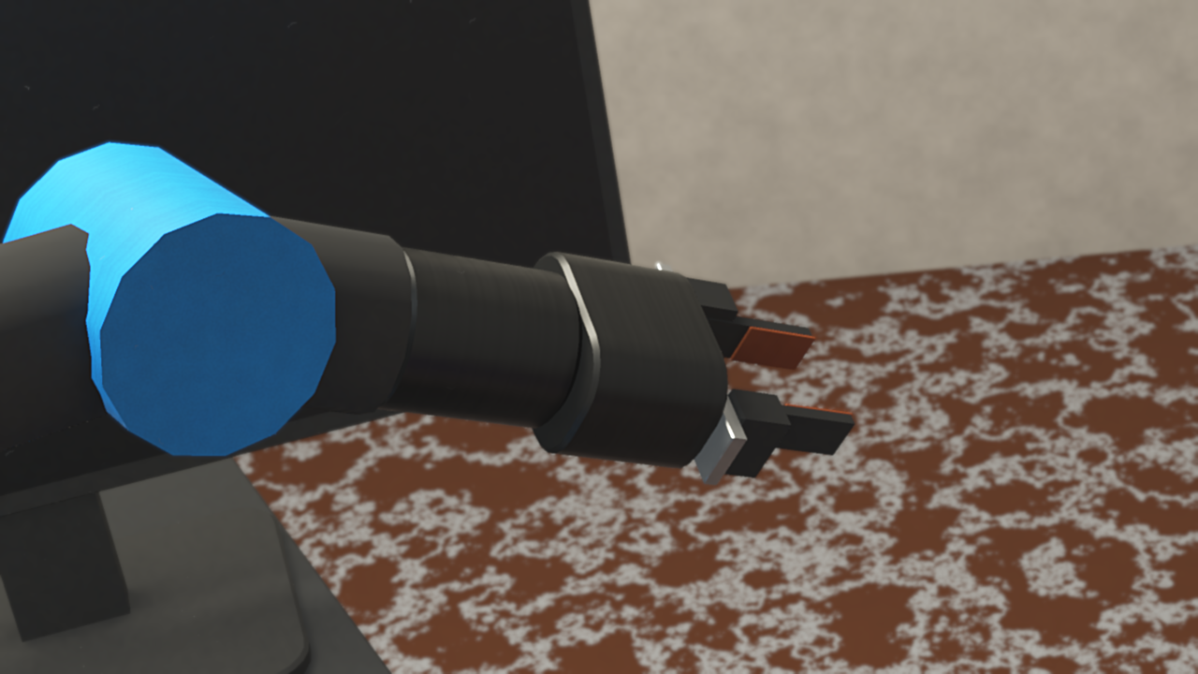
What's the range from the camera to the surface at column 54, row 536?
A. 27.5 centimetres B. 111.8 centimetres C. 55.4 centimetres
B. 111.8 centimetres
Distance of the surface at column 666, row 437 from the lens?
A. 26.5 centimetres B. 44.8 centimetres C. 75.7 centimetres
C. 75.7 centimetres
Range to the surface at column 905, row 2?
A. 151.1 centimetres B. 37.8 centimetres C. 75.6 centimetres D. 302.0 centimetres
D. 302.0 centimetres
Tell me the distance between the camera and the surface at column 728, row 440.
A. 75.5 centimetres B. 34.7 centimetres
A. 75.5 centimetres
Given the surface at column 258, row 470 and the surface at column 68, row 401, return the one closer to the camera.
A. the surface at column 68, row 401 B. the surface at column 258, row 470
A. the surface at column 68, row 401
